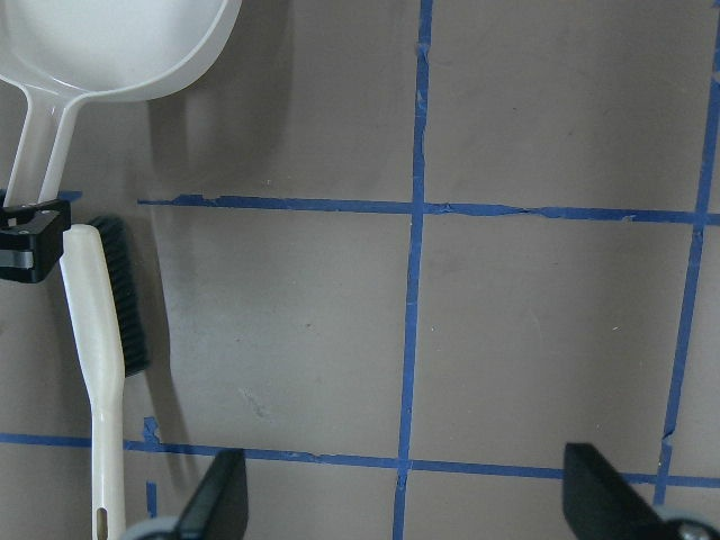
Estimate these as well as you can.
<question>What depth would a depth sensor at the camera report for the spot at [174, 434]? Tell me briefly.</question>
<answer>The spot at [174, 434] sits about 50.2 centimeters away.</answer>
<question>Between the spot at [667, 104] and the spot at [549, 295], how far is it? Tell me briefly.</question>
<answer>That's roughly 18.2 centimeters.</answer>
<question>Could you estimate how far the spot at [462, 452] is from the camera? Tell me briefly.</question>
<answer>Approximately 48.6 centimeters.</answer>
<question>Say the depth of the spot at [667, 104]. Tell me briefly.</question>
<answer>Roughly 42.5 centimeters from the viewpoint.</answer>
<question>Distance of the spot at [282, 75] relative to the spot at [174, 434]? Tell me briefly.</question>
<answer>About 34.6 centimeters apart.</answer>
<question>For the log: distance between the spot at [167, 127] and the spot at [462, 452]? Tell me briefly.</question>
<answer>Roughly 39.5 centimeters in a straight line.</answer>
